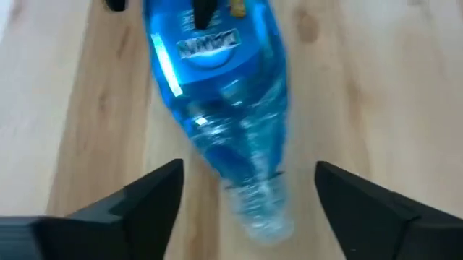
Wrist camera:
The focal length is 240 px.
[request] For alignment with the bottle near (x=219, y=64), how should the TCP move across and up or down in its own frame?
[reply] Left: 0.016 metres, then up: 0.048 metres.
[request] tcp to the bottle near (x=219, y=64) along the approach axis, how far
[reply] 0.013 metres.
